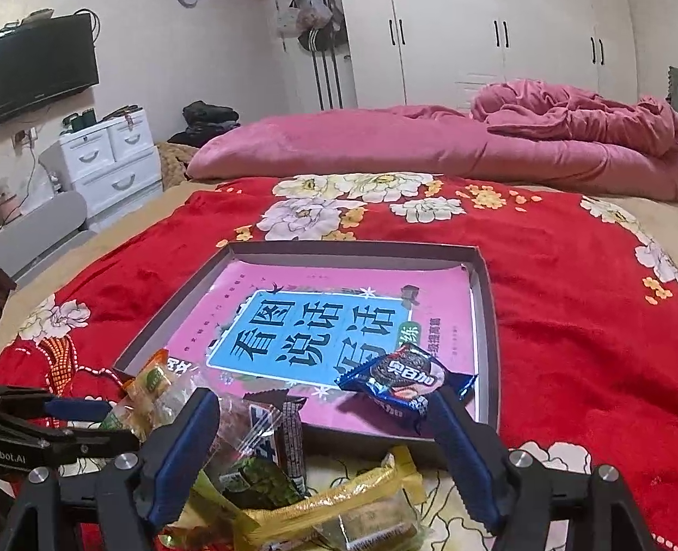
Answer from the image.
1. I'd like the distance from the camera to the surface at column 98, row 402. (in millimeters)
202
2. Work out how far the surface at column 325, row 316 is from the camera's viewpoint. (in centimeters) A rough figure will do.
31
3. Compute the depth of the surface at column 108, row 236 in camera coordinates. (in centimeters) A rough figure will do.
65
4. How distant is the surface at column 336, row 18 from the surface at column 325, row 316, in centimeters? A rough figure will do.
341
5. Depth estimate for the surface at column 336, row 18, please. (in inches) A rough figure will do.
101
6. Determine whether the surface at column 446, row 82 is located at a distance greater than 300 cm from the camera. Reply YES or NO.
NO
